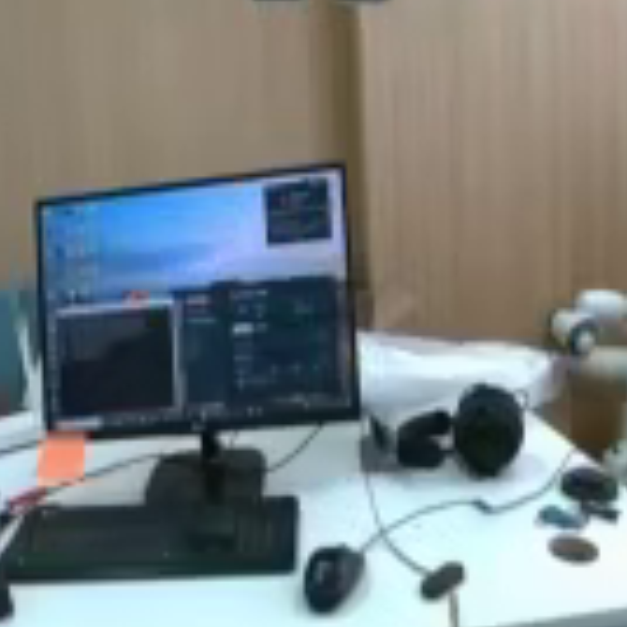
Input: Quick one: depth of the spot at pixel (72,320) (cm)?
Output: 107.3 cm
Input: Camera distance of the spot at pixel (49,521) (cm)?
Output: 100.0 cm
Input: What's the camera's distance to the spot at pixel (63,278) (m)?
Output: 1.071 m
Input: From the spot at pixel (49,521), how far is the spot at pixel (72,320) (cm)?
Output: 25.2 cm
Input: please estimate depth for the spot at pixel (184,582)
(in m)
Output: 0.879 m
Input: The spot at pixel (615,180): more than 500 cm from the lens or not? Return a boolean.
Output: False
